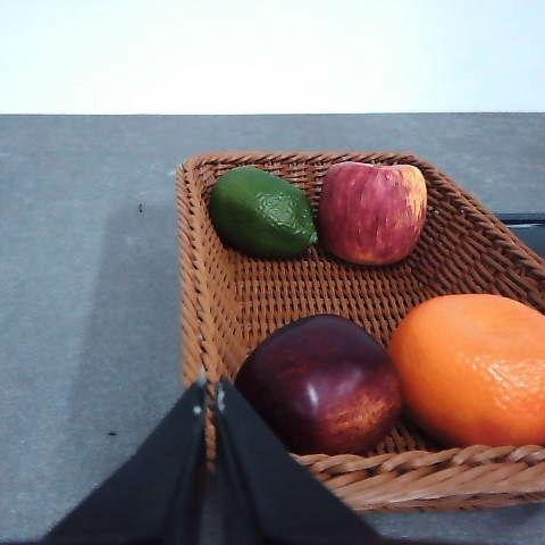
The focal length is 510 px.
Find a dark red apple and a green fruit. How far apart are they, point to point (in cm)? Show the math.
Dark red apple: pixel (320, 379), depth ≈ 19.8 cm
Green fruit: pixel (260, 212), depth ≈ 34.8 cm
Gap across the image ≈ 8.2 cm
Depth gap = 34.8 − 19.8 = 15.0 cm
Total distance = √(gap across the image² + depth gap²) = √(8.2² + 15.0²) = 17.1 cm
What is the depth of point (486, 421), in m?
0.204
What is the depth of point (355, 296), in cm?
34.0
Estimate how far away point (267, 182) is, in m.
0.359
